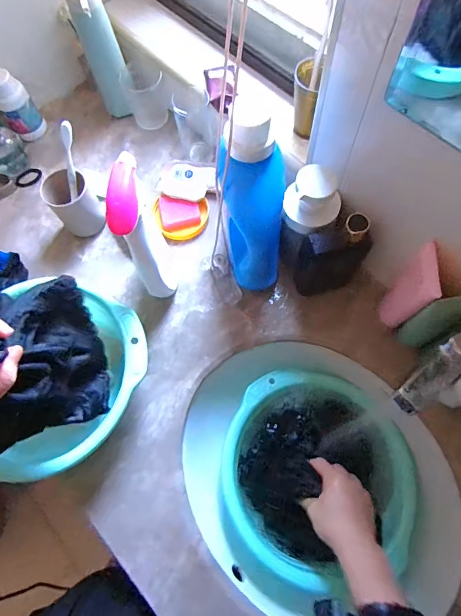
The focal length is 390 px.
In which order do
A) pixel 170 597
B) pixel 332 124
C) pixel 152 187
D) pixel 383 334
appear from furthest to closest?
pixel 152 187 → pixel 383 334 → pixel 170 597 → pixel 332 124

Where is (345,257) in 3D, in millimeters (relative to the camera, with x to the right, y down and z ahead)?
(178, -80, 599)

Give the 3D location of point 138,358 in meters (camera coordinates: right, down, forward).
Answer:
(-0.121, 0.065, 0.525)

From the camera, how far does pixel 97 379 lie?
1.747 feet

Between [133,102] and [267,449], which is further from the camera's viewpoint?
[133,102]

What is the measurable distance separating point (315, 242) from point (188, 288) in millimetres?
232

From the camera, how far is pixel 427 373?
51.2 centimetres

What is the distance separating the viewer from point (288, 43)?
0.584 m

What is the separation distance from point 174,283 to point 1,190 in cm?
39.4

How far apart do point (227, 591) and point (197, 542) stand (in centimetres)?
6.6

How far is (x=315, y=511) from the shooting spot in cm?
52.4

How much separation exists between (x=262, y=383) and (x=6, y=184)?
59.8cm

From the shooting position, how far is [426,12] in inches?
25.90

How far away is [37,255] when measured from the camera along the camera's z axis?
0.694 m

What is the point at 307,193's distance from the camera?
0.489m

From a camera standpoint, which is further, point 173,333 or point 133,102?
point 133,102

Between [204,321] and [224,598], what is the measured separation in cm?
36.3

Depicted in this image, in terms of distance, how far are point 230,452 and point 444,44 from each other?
0.812m

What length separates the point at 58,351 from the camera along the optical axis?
1.312ft

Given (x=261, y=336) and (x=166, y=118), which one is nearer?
(x=261, y=336)

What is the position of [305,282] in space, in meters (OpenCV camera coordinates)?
(0.123, -0.043, 0.633)

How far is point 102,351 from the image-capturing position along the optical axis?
1.778ft

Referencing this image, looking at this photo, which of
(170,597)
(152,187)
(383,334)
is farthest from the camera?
(152,187)
